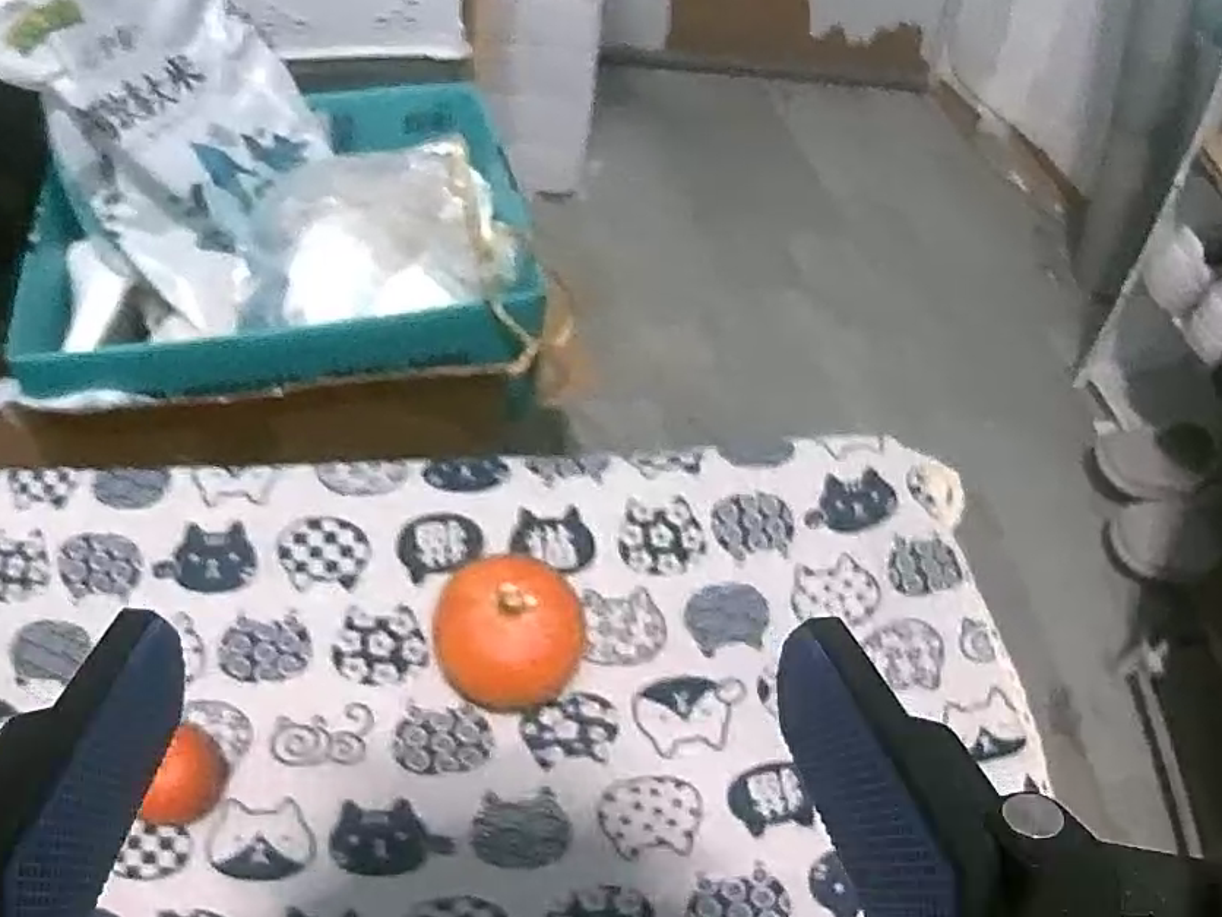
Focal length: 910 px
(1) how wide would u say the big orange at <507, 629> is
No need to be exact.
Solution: Maybe 0.06 m.
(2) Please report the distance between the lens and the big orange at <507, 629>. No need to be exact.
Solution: It's 0.34 m away.
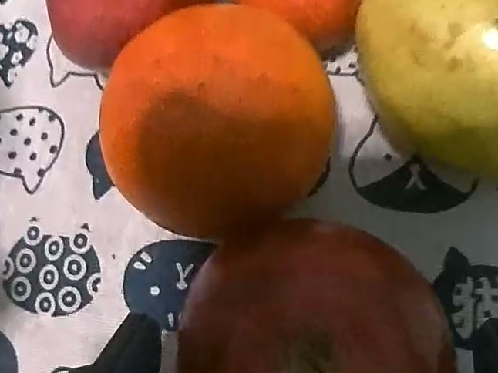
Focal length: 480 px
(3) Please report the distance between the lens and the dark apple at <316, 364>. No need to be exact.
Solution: It's 0.09 m away.
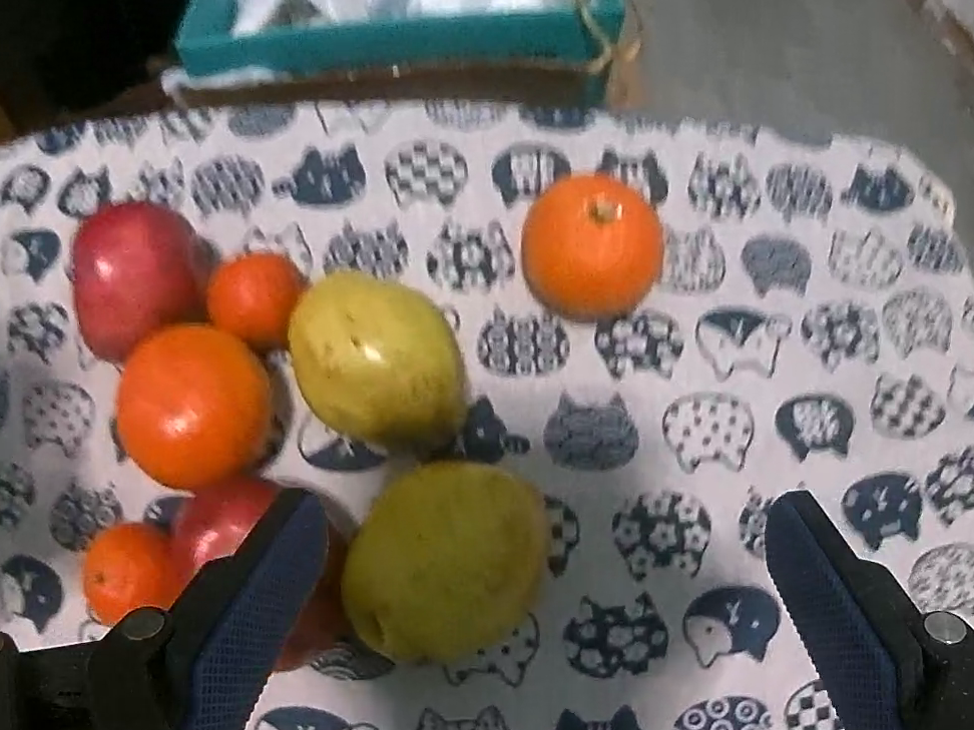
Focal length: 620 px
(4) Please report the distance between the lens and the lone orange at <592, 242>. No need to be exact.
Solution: It's 0.25 m away.
